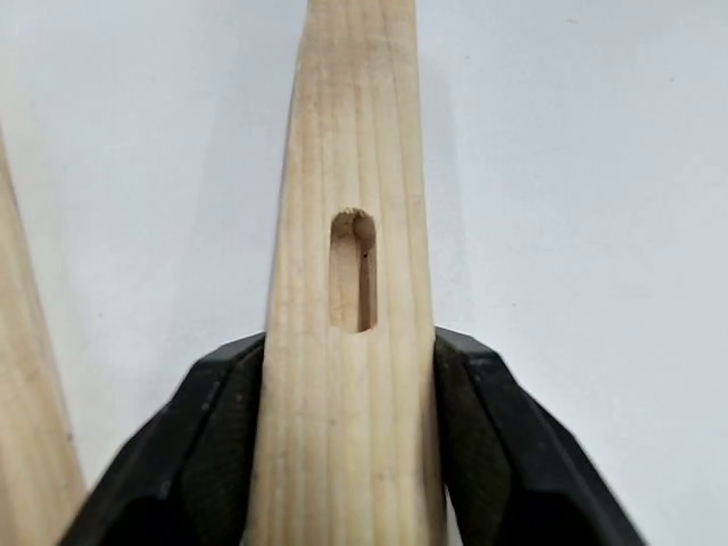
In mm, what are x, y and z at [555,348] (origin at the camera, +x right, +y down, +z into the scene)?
(59, 15, 104)

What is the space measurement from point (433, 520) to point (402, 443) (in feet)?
0.053

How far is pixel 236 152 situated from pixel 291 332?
7.8 cm

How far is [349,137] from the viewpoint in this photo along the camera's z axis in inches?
3.80

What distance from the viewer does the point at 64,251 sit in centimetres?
11.1

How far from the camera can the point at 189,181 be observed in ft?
0.390

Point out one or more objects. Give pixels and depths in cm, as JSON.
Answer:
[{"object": "loose leg", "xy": [353, 171], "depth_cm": 9.4}]

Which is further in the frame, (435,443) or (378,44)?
(378,44)

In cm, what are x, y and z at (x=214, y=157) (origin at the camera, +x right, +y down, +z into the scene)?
(-5.1, -5.0, 12.2)

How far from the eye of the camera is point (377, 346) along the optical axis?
7.9 centimetres

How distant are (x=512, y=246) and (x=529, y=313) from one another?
23 mm

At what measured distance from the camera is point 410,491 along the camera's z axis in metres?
0.071

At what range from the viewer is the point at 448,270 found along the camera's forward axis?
0.367ft

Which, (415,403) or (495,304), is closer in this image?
(415,403)

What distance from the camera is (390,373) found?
7.7 cm

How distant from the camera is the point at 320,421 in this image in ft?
0.238

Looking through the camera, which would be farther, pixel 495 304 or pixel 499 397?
pixel 495 304
